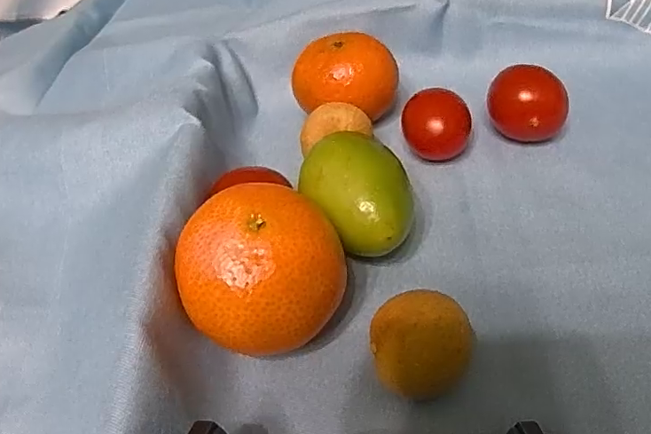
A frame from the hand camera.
**Question:** Scanning upward from the bottom edge of the image, which of the orange fruit at (260, 262) or the red tomato at (526, 93) do you hit last?
**Answer:** the red tomato

**Question:** Which side of the image centre has room free of the red tomato at (526, 93), right or left?
**Answer:** left

**Question:** If this photo were printed on thin paper and held up to a light, would the orange fruit at (260, 262) look to the left or right of the red tomato at (526, 93) when seen from the back?
**Answer:** right

